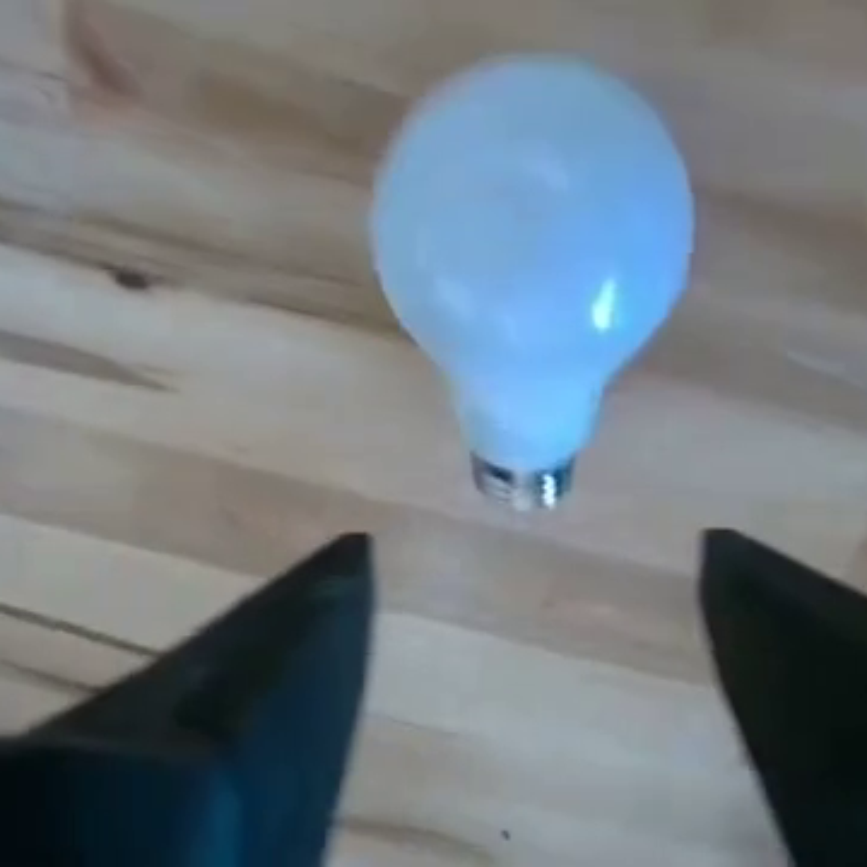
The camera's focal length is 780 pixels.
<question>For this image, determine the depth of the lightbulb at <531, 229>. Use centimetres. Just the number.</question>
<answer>13.1</answer>
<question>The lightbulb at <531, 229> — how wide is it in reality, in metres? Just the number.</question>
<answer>0.057</answer>
